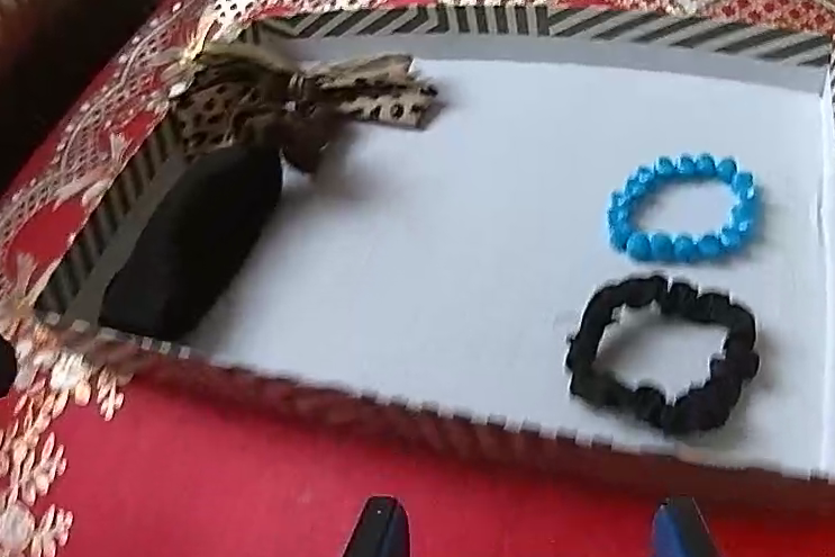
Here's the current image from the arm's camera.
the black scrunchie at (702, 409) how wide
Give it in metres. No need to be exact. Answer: 0.06 metres
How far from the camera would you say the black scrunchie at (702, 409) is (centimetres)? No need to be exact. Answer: 21 centimetres
